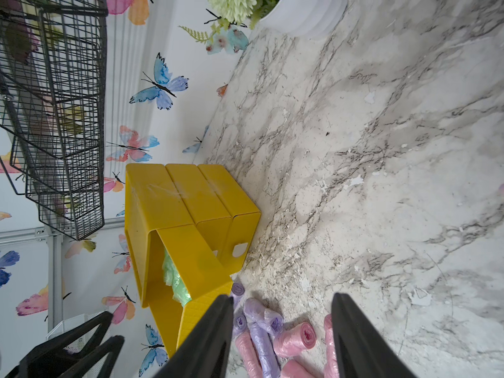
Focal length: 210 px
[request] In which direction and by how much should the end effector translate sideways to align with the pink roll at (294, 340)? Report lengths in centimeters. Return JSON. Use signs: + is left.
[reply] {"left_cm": -3.1}
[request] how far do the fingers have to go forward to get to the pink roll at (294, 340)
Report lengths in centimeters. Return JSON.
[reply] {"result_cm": 16.1}
